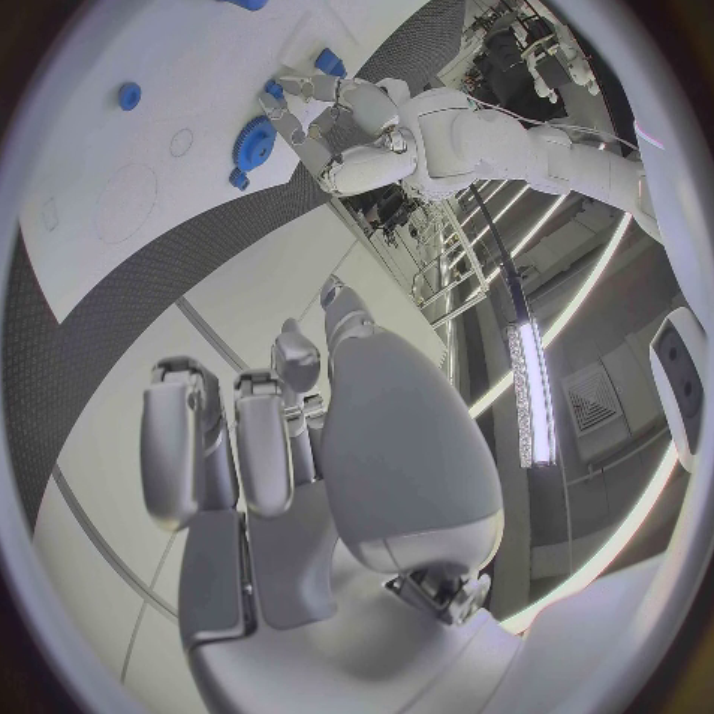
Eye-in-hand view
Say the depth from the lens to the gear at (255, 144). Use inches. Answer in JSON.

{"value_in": 6.3}

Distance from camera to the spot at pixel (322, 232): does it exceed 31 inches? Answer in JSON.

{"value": true}

